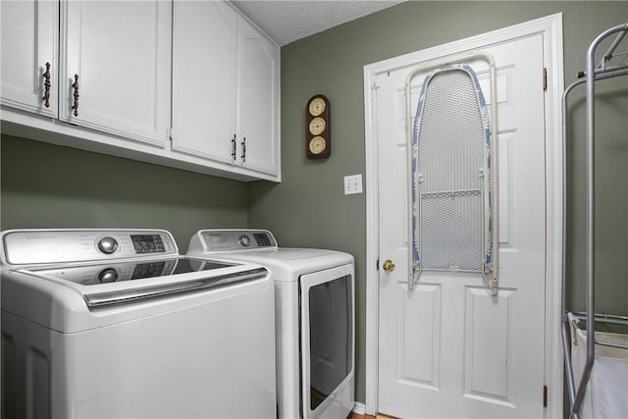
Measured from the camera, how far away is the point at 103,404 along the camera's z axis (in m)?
0.67

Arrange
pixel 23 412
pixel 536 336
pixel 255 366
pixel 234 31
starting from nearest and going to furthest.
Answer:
pixel 23 412 < pixel 255 366 < pixel 536 336 < pixel 234 31

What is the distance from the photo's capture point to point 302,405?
49.5 inches

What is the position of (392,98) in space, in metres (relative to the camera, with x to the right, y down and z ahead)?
(0.48, -0.68, 1.82)

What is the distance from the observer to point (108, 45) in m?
1.16

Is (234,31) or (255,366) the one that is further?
(234,31)

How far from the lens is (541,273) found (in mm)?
1435

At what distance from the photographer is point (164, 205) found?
1.75 meters

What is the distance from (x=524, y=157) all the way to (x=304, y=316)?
1.32 m

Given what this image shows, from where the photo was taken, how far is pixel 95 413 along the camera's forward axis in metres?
0.66

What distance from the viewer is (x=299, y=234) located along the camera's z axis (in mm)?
2100

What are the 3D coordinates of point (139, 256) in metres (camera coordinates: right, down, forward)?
(-0.77, 0.21, 1.33)

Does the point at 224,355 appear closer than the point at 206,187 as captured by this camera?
Yes

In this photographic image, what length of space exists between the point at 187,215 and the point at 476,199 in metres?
1.69

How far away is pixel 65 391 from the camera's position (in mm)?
634

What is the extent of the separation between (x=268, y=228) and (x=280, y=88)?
1031 millimetres

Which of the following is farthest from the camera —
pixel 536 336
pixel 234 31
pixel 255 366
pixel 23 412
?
pixel 234 31

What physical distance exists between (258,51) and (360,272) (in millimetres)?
1592

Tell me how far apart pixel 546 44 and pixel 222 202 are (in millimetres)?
2048

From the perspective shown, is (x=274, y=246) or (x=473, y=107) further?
(x=274, y=246)

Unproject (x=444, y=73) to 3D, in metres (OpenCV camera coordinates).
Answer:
(0.73, -0.76, 1.67)

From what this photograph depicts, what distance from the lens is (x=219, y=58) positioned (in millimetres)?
1659

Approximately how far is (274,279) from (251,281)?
6.0 inches
